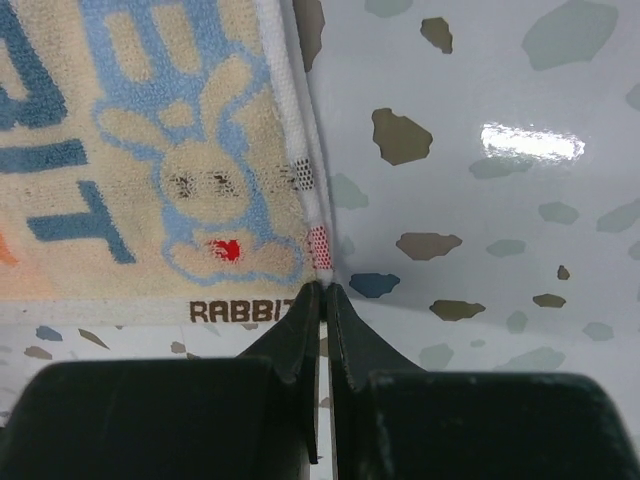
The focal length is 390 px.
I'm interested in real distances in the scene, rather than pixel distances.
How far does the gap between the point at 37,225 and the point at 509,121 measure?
171mm

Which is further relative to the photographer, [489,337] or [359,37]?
[489,337]

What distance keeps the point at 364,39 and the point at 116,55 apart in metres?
0.07

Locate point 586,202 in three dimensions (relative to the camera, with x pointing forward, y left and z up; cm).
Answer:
(11.4, -7.6, 1.3)

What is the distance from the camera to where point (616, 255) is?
4.79 inches

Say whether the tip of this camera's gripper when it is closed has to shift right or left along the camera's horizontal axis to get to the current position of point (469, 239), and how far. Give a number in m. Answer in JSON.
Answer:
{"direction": "right", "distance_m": 0.048}

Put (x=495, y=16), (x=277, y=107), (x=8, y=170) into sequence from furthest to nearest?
(x=8, y=170)
(x=277, y=107)
(x=495, y=16)

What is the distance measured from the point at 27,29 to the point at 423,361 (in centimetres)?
17.8

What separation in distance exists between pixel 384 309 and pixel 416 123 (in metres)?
0.07

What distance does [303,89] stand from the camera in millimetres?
113

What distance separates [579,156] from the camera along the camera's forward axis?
10.8cm

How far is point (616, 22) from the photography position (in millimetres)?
90

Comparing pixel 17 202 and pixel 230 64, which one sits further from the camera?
pixel 17 202

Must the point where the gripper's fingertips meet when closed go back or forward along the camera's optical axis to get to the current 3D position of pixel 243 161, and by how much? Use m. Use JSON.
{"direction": "back", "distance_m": 0.023}

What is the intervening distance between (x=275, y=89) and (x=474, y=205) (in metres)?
0.07

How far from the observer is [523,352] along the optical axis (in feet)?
0.50

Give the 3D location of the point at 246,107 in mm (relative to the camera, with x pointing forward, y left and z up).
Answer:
(117, 24, 41)

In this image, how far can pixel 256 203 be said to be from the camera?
5.29 inches

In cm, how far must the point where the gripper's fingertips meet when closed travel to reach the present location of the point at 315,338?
5.7

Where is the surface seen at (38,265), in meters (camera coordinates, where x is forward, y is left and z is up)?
(0.163, 0.121, -0.008)

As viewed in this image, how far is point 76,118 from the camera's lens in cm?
12.6

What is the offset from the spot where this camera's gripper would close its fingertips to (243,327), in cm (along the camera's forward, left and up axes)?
(2.7, 3.6, -1.9)

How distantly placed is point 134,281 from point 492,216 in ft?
0.46

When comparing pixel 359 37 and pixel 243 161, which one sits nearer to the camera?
pixel 359 37

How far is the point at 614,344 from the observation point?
0.14 m

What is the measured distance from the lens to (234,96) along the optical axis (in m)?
0.12

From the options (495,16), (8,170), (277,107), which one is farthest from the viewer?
(8,170)
